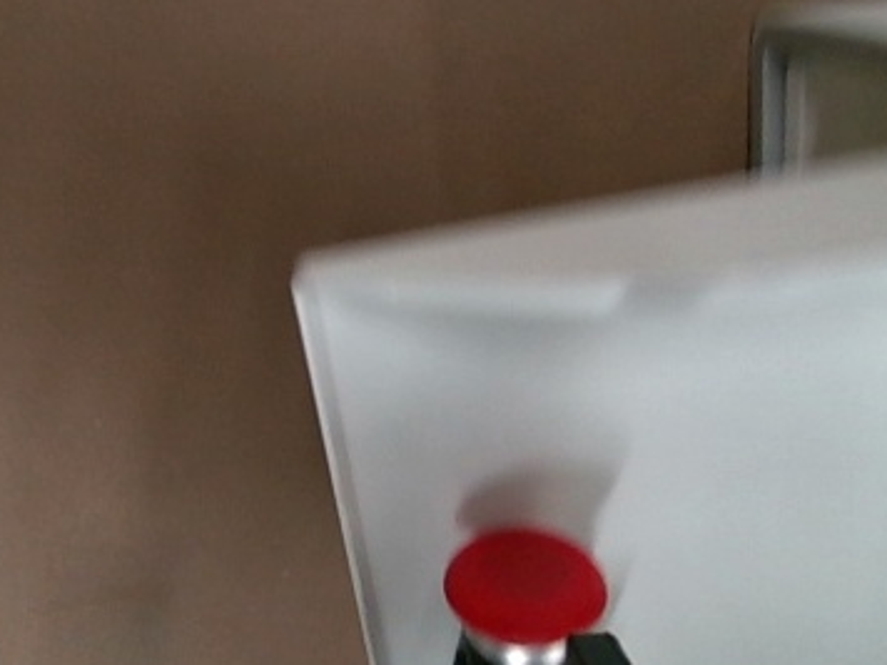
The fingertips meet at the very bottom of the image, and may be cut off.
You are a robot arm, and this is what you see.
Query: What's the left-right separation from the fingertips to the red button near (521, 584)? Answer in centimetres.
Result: 5.4 centimetres to the right.
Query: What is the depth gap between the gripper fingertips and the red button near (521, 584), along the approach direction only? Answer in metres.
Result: Around 0.070 metres forward.
